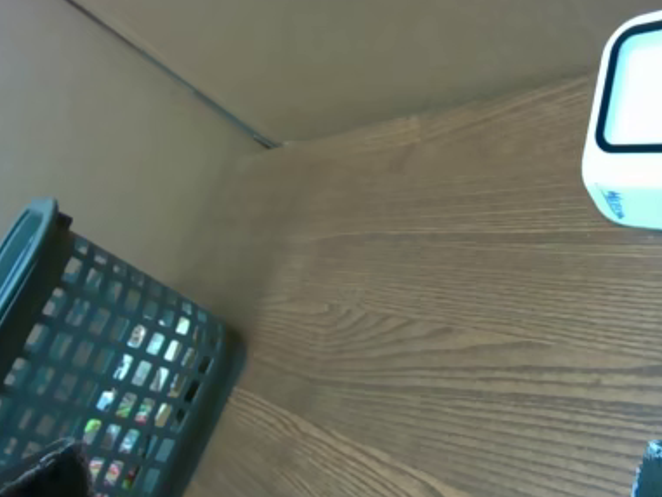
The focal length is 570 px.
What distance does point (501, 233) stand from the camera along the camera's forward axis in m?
0.489

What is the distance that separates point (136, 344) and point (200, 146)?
55.3cm

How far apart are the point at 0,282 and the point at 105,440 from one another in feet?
0.934

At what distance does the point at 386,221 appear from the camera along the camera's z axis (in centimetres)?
62.6

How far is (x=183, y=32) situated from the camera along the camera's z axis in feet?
2.649

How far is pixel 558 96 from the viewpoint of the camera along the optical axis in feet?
1.694

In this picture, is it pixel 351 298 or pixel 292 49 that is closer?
pixel 351 298

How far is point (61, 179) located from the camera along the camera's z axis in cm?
96.3

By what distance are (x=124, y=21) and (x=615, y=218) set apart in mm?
781

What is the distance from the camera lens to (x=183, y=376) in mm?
662

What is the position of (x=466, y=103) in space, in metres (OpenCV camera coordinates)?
(0.151, -0.161, 0.624)

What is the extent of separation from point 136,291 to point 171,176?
1.572 ft

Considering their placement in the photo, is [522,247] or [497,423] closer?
[497,423]

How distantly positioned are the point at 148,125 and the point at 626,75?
0.858 m

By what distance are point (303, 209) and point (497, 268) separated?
0.367 metres

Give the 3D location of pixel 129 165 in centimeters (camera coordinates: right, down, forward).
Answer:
(-35.5, -14.6, 102.0)

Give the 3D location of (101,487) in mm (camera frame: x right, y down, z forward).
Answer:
(-245, 256, 606)

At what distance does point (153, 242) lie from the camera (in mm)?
1048

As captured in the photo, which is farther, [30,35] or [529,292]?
[30,35]

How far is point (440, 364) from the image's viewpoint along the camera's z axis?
1.550 ft

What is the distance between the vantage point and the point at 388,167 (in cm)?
67.6

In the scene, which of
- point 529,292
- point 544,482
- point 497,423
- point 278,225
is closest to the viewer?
point 544,482

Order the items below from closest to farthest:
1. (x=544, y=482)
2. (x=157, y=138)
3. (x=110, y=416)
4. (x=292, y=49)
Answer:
1. (x=544, y=482)
2. (x=110, y=416)
3. (x=292, y=49)
4. (x=157, y=138)
